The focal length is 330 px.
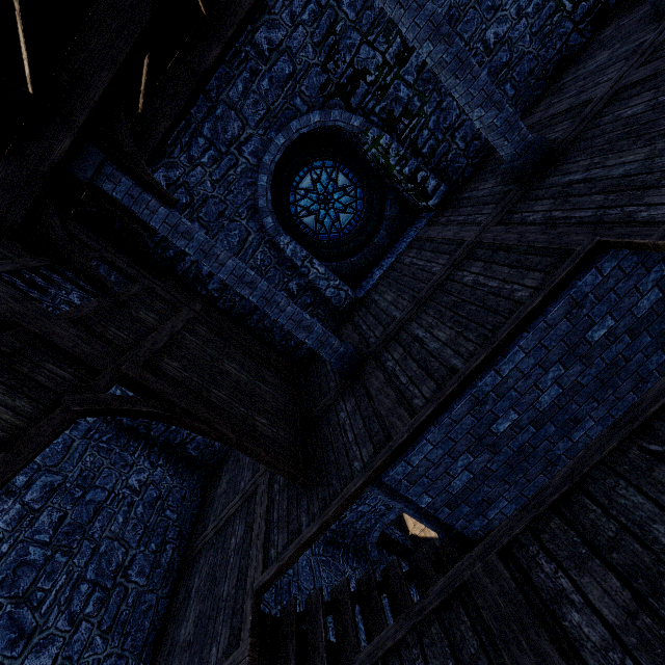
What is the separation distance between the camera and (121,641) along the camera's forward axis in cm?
547

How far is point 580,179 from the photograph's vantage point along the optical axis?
450cm

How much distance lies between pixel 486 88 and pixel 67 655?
10.6 m

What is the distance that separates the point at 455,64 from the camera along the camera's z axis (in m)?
4.95

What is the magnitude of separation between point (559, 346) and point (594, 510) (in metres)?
2.11

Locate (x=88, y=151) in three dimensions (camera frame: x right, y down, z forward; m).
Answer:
(-3.41, -2.53, 4.65)

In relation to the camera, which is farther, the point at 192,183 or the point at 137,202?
the point at 192,183

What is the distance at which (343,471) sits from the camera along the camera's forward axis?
461cm

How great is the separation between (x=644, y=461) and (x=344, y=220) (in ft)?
27.0

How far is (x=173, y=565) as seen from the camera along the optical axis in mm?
6969

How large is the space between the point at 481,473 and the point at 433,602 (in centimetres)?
202

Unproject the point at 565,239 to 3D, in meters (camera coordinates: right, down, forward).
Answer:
(2.76, -1.10, 3.94)

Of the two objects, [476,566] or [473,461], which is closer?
[476,566]

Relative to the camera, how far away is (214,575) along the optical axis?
18.6ft

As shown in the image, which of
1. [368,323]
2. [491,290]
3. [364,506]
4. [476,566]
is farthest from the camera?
[364,506]

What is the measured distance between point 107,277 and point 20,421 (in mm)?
3581

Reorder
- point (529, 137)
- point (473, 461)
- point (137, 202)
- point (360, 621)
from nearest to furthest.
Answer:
point (473, 461) < point (137, 202) < point (529, 137) < point (360, 621)

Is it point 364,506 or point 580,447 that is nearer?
point 580,447

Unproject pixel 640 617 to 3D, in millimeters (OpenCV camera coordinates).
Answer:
(1608, 1489, 1735)

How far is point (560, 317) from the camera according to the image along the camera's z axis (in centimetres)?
368

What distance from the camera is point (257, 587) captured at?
175 inches

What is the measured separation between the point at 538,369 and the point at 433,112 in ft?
21.8

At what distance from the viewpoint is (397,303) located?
6.68 metres
